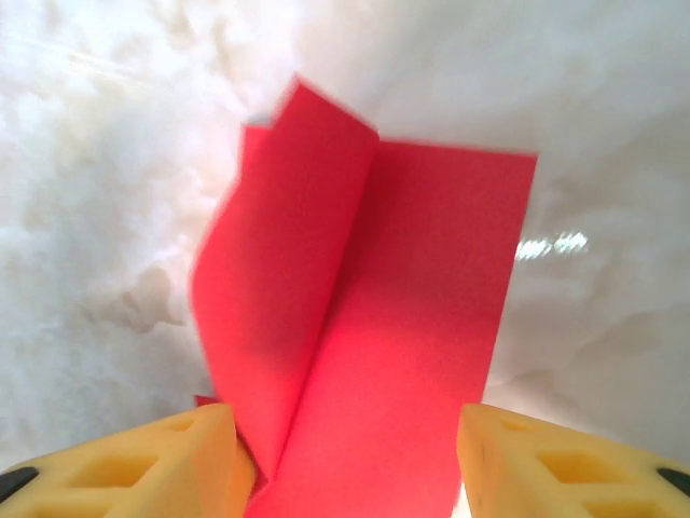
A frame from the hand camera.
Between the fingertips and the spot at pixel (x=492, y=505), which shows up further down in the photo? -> The spot at pixel (x=492, y=505) is further down in the photo.
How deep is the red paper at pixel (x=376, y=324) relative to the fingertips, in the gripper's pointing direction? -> Counting only the direction the gripper points, the red paper at pixel (x=376, y=324) is ahead of the jaw tips by 1.3 inches.
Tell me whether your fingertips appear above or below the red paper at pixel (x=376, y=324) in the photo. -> The fingertips appear below the red paper at pixel (x=376, y=324) in the photo.
